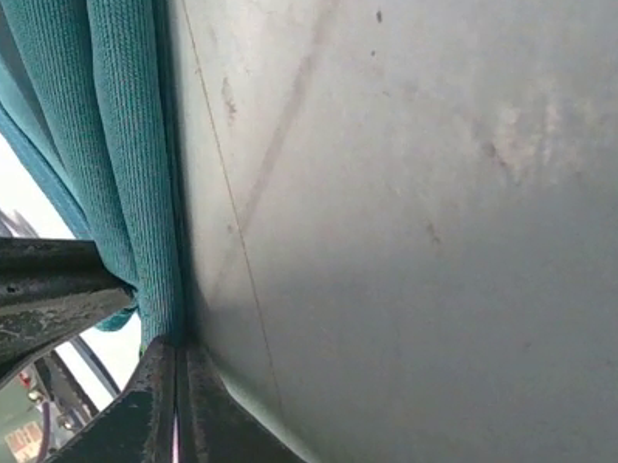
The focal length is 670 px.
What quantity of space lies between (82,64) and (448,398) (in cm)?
7.5

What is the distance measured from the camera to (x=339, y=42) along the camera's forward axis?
65 millimetres

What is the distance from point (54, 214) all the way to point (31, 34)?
0.390 feet

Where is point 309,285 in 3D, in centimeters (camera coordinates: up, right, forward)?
(-0.7, 0.0, 9.0)

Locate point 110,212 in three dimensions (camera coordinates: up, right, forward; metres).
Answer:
(0.004, -0.038, 0.124)

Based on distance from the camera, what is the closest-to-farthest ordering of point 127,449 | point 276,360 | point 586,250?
point 586,250, point 127,449, point 276,360

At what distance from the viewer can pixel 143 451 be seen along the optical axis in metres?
0.080

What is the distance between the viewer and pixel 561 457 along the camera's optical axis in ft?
0.216

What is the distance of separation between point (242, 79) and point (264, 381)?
60 millimetres

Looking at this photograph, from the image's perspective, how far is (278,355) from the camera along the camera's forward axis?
11.0 centimetres

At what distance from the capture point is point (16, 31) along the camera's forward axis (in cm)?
10.6

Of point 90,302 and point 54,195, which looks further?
point 54,195

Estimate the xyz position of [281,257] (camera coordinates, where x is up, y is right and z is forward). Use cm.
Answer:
(-0.4, -0.4, 9.4)

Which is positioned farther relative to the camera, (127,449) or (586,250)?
(127,449)

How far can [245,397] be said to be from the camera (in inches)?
5.23

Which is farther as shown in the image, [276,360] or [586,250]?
[276,360]

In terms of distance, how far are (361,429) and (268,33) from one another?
0.056 metres

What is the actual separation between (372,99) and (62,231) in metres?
0.175

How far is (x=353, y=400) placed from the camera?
0.311ft

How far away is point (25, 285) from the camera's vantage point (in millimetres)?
128

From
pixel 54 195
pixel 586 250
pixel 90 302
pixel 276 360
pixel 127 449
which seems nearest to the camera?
pixel 586 250

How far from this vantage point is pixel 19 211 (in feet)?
0.873

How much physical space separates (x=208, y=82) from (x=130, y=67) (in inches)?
0.58
